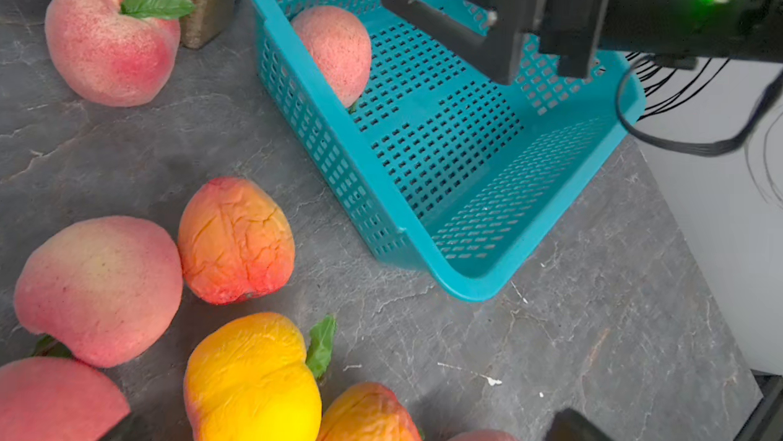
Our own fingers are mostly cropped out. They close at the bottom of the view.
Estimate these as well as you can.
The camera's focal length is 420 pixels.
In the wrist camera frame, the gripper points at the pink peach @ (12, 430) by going down.
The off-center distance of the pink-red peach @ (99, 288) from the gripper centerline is 5in to the left.
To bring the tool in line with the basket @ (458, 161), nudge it right.
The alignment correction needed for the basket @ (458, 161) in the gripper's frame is 4in to the right and 3in down.
